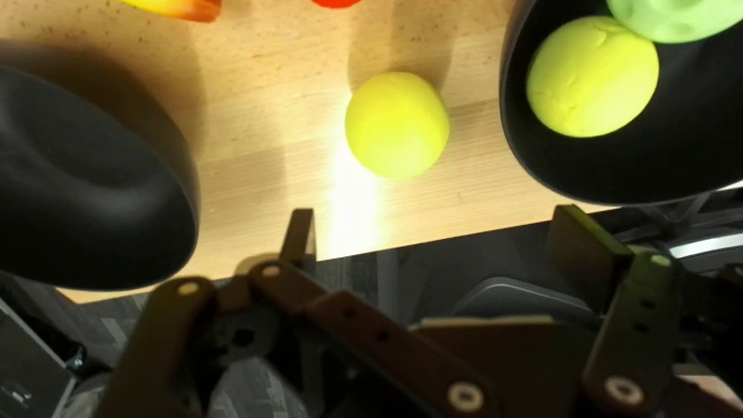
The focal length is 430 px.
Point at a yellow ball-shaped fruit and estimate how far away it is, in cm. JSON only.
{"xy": [397, 124], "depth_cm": 21.7}
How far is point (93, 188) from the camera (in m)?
0.302
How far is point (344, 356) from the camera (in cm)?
8.1
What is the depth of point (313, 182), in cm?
30.9
